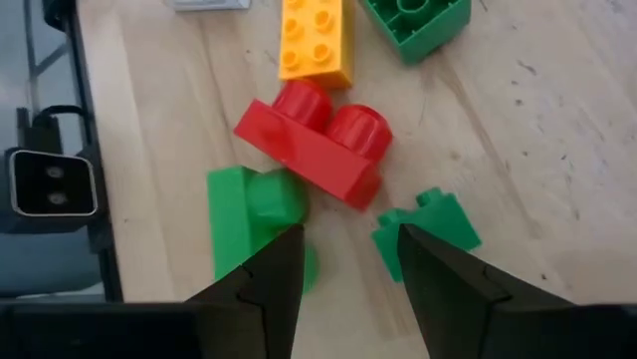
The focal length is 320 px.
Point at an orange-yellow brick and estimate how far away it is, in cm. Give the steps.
Position in the image: (317, 20)
Endpoints: (281, 43), (353, 44)
Apparent span = √((353 − 281)² + (44 − 43)²) = 72 px
Actual span ≈ 3.4 cm
Distance = focal length × actual span ÷ apparent span = 320 × 3.4 ÷ 72 = 15.1 cm
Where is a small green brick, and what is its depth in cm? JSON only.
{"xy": [439, 217], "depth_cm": 11.4}
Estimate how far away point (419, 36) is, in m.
0.125
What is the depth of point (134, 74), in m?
0.226
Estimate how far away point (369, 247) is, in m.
0.146
